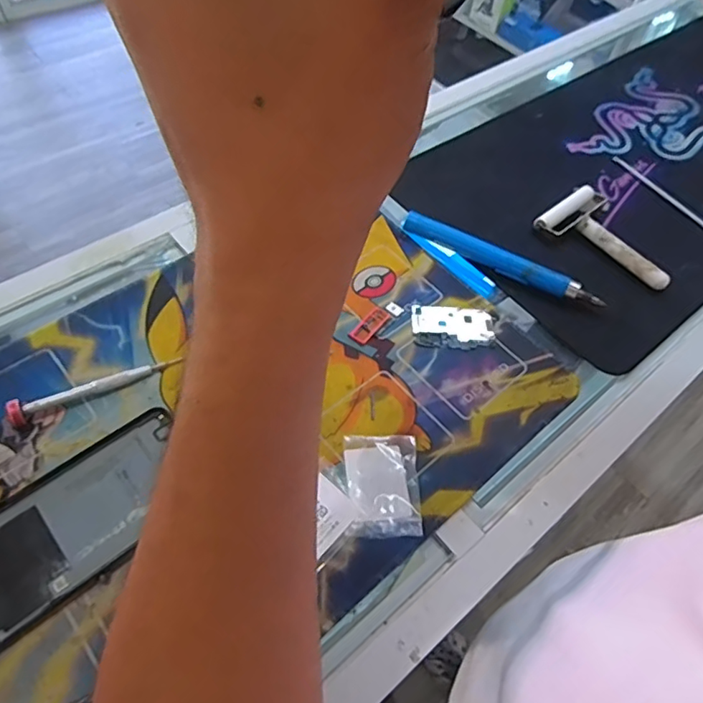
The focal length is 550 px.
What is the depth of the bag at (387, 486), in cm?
36.3
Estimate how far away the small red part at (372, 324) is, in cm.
44.4
